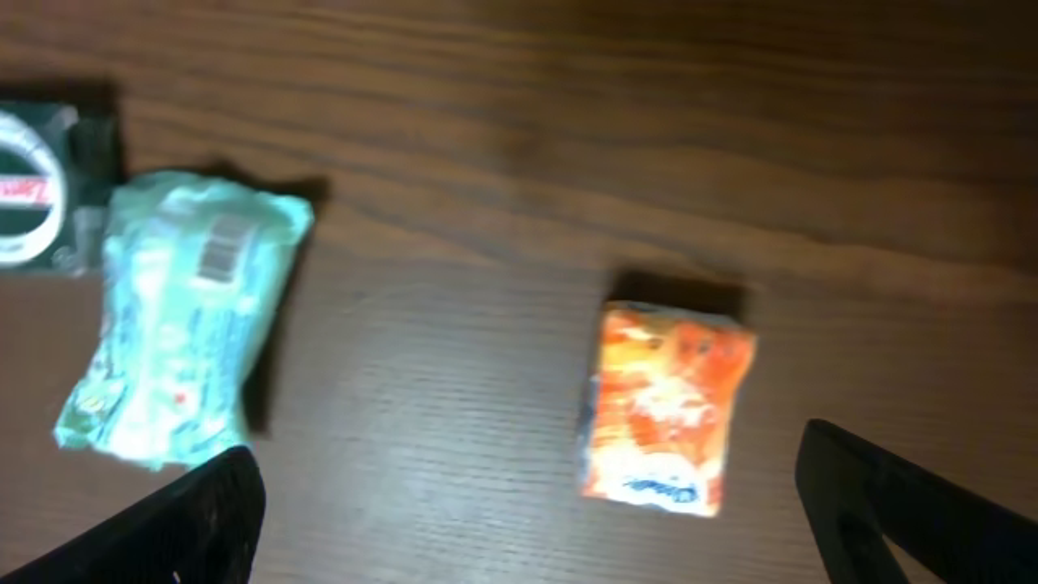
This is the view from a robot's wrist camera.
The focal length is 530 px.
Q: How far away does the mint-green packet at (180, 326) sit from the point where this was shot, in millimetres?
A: 190mm.
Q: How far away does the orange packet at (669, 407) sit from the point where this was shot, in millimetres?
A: 186mm.
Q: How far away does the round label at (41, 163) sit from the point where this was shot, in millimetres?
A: 189mm.
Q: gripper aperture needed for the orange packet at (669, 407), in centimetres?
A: 5.0cm.
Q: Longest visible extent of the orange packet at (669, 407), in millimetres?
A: 72mm.
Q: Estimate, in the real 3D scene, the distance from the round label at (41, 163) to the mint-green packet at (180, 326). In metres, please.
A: 0.078m.
